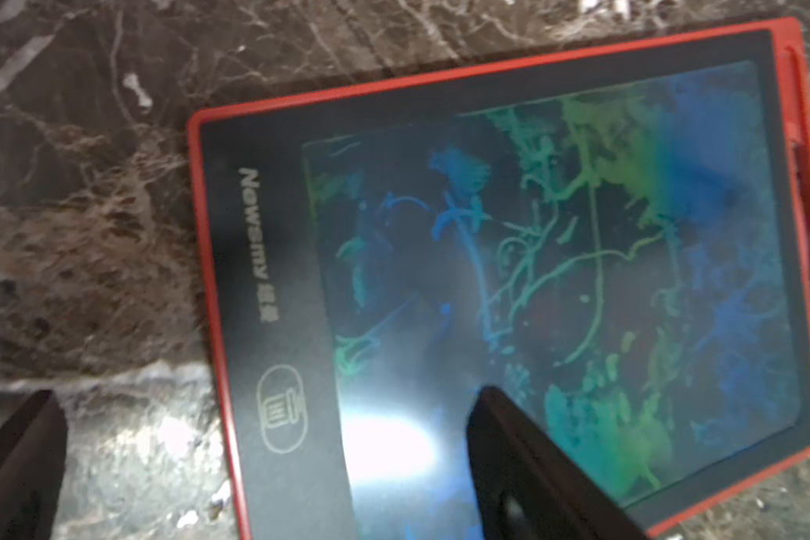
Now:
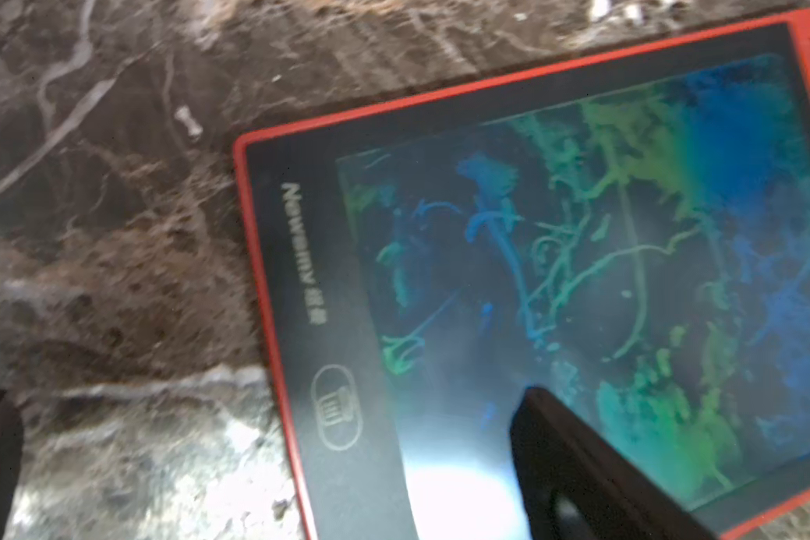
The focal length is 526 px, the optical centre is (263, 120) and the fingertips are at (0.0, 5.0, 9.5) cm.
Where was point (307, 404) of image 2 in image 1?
[251, 405]
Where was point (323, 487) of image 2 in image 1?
[262, 490]
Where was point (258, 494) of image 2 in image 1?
[192, 495]
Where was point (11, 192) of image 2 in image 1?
out of view
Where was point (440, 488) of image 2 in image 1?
[382, 487]
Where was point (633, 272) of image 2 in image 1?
[593, 277]
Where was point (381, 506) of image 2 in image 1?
[322, 509]
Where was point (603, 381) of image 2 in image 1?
[552, 385]
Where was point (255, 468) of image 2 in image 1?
[190, 469]
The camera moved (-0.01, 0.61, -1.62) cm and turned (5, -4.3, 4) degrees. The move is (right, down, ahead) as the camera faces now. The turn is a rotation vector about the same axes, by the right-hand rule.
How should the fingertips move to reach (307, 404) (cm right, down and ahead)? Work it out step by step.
In image 1: (251, 405)
Lens distortion: small
With the camera's turn undone = (251, 405) rotated by (-5, 4.3, -4) degrees = (314, 467)
Disparity in y = 467 - 404 = 63 px
Pixels from centre = 467 - 120 = 347 px
Depth = (focal length × move down - pixels from centre × move ahead) / disparity = (526 × 0.61 - 347 × (-1.62)) / 63 = (320.86 - (-562.14)) / 63 = 883 / 63 = 14.0 cm
Right of the camera ≈ 1.2 cm
Down from the camera ≈ 7.1 cm
From the fingertips = (right, down, depth) - fingertips = (1.2, 7.1, 14.0) - (0.0, 5.0, 9.5) = (1.2, 2.1, 4.5) cm
Is that point where the fingertips would close? no
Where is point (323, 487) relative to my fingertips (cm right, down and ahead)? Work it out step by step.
In image 1: (262, 490)
Lens distortion: small
With the camera's turn undone = (262, 490) rotated by (-5, 4.3, -4) degrees = (332, 563)
Disparity in y = 563 - 487 = 76 px
Pixels from centre = 563 - 120 = 443 px
Depth = (focal length × move down - pixels from centre × move ahead) / disparity = (526 × 0.61 - 443 × (-1.62)) / 76 = (320.86 - (-717.66)) / 76 = 1038.52 / 76 = 13.7 cm
Right of the camera ≈ 1.6 cm
Down from the camera ≈ 9.0 cm
From the fingertips = (right, down, depth) - fingertips = (1.6, 9.0, 13.7) - (0.0, 5.0, 9.5) = (1.6, 4.0, 4.2) cm
Is that point where the fingertips would close? no
